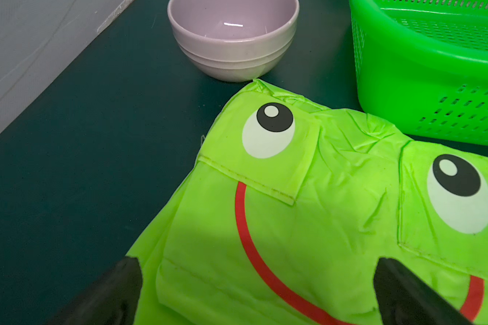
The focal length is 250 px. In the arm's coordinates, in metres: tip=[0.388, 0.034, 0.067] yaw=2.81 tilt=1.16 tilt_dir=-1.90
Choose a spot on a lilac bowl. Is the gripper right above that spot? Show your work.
Lilac bowl: at (234, 14)
Spot straight below the gripper: (259, 293)
Error right in the picture ≈ -0.028 m
Error up in the picture ≈ 0.242 m
Picture right, in the arm's axes = (cos(yaw), sin(yaw)) = (cos(2.81), sin(2.81)) = (-0.946, 0.326)
Picture up, in the arm's axes = (-sin(yaw), cos(yaw)) = (-0.326, -0.946)
Move = error right × picture right + error up × picture up = -0.028 × (-0.946, 0.326) + 0.242 × (-0.326, -0.946) = (-0.052, -0.238) m
New position = tip + move = (0.388, 0.034) + (-0.052, -0.238) = (0.336, -0.204) m
Distance to move = √((-0.052)² + (-0.238)²) = 0.244 m
Lined up (within 0.02 m)? 0.244 ≥ 0.02, so no
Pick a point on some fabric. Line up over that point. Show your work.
Fabric: at (312, 192)
Spot straight below the gripper: (259, 293)
Error right in the picture ≈ 0.034 m
Error up in the picture ≈ 0.052 m
Picture right, in the arm's axes = (cos(yaw), sin(yaw)) = (cos(2.81), sin(2.81)) = (-0.946, 0.326)
Picture up, in the arm's axes = (-sin(yaw), cos(yaw)) = (-0.326, -0.946)
Move = error right × picture right + error up × picture up = 0.034 × (-0.946, 0.326) + 0.052 × (-0.326, -0.946) = (-0.049, -0.038) m
New position = tip + move = (0.388, 0.034) + (-0.049, -0.038) = (0.339, -0.004) m
Distance to move = √((-0.049)² + (-0.038)²) = 0.062 m
Lined up before moving (within 0.02 m)? 0.062 ≥ 0.02, so no
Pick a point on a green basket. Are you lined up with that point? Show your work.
Green basket: at (483, 6)
Spot straight below the gripper: (259, 293)
Error right in the picture ≈ 0.278 m
Error up in the picture ≈ 0.287 m
Picture right, in the arm's axes = (cos(yaw), sin(yaw)) = (cos(2.81), sin(2.81)) = (-0.946, 0.326)
Picture up, in the arm's axes = (-sin(yaw), cos(yaw)) = (-0.326, -0.946)
Move = error right × picture right + error up × picture up = 0.278 × (-0.946, 0.326) + 0.287 × (-0.326, -0.946) = (-0.357, -0.181) m
New position = tip + move = (0.388, 0.034) + (-0.357, -0.181) = (0.031, -0.147) m
Distance to move = √((-0.357)² + (-0.181)²) = 0.400 m
Lined up (within 0.02 m)? 0.400 ≥ 0.02, so no
